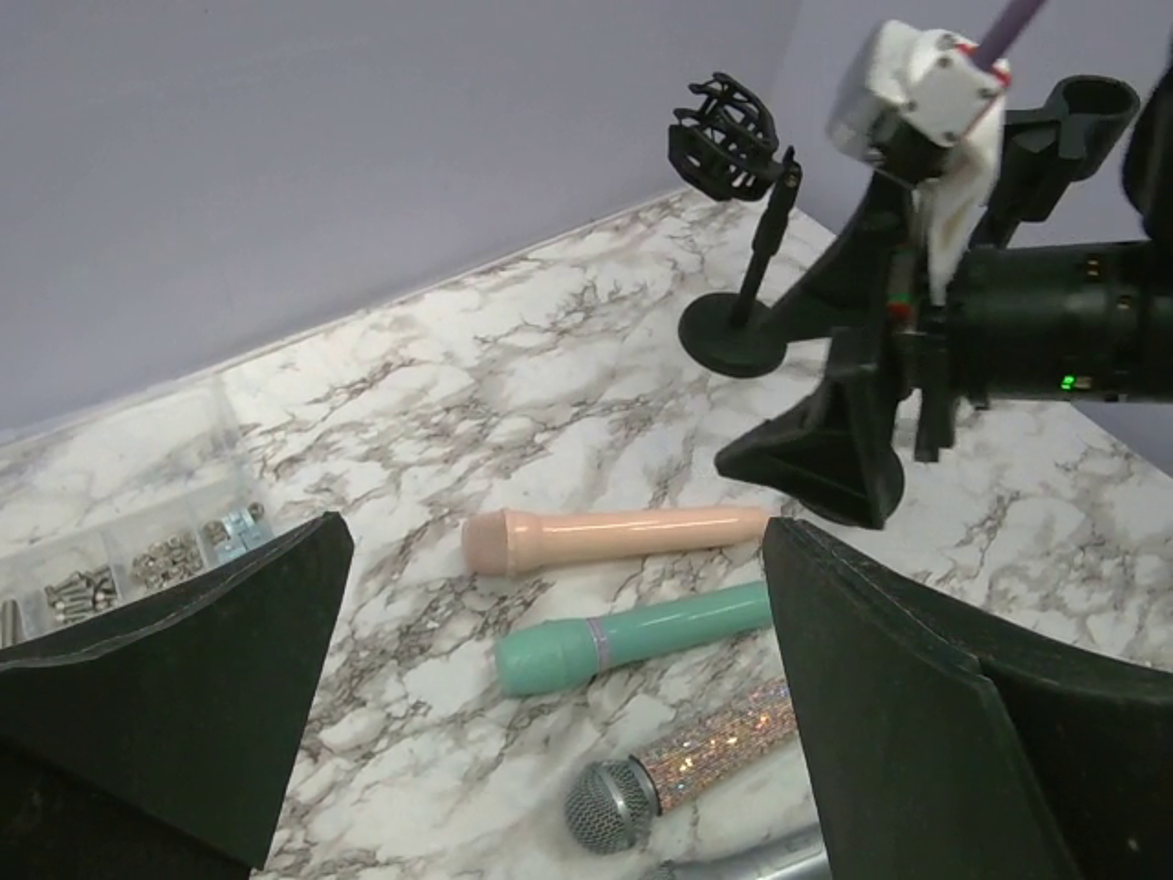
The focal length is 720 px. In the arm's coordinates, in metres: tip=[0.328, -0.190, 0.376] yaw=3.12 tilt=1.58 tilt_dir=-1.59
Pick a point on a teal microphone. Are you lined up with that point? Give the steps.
Teal microphone: at (556, 655)
Where the gripper would land if lowered straight down: (513, 872)
Error right in the image ≈ 0.019 m
Error up in the image ≈ 0.115 m
Image right, in the arm's axes = (cos(yaw), sin(yaw)) = (cos(3.12), sin(3.12)) = (-1.000, 0.022)
Image up, in the arm's axes = (-sin(yaw), cos(yaw)) = (-0.022, -1.000)
Move = error right × image right + error up × image up = 0.019 × (-1.000, 0.022) + 0.115 × (-0.022, -1.000) = (-0.022, -0.115) m
New position = tip + move = (0.328, -0.190) + (-0.022, -0.115) = (0.306, -0.305) m
Distance to move = √((-0.022)² + (-0.115)²) = 0.117 m
Lined up (within 0.02 m)? 0.117 ≥ 0.02, so no
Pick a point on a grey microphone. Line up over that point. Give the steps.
Grey microphone: at (792, 851)
Where the gripper would land if lowered straight down: (513, 872)
Error right in the image ≈ 0.160 m
Error up in the image ≈ 0.007 m
Image right, in the arm's axes = (cos(yaw), sin(yaw)) = (cos(3.12), sin(3.12)) = (-1.000, 0.022)
Image up, in the arm's axes = (-sin(yaw), cos(yaw)) = (-0.022, -1.000)
Move = error right × image right + error up × image up = 0.160 × (-1.000, 0.022) + 0.007 × (-0.022, -1.000) = (-0.160, -0.003) m
New position = tip + move = (0.328, -0.190) + (-0.160, -0.003) = (0.168, -0.193) m
Distance to move = √((-0.160)² + (-0.003)²) = 0.160 m
Lined up to begin with (within 0.02 m)? 0.160 ≥ 0.02, so no
